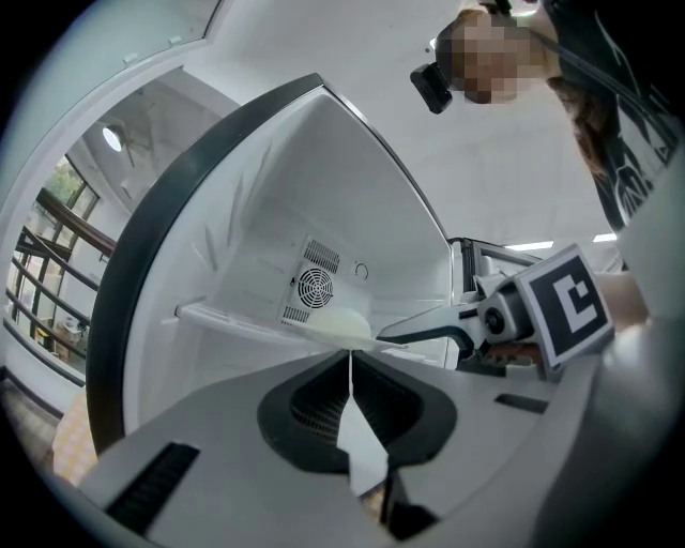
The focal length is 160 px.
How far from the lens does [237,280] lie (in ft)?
0.755

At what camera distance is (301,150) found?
0.181 m

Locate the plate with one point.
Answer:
(337, 322)

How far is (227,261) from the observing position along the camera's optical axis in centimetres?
22.0

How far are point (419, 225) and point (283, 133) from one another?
0.259 metres

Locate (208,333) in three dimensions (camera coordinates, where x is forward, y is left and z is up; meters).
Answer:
(0.195, 0.208, -0.092)

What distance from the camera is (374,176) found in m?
0.209

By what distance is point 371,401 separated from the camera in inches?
3.31

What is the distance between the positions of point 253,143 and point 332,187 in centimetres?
18.2

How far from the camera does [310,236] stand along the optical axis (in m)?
0.333

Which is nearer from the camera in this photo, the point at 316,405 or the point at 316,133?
the point at 316,405

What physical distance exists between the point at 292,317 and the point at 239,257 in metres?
0.141

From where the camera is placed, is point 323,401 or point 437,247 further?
point 437,247

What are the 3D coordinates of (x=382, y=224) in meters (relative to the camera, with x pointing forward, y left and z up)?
(0.298, -0.072, 0.094)

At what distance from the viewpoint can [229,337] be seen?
216 mm

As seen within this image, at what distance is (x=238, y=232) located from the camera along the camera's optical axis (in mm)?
225

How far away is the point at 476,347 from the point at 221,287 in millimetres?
323

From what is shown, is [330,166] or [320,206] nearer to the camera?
[330,166]
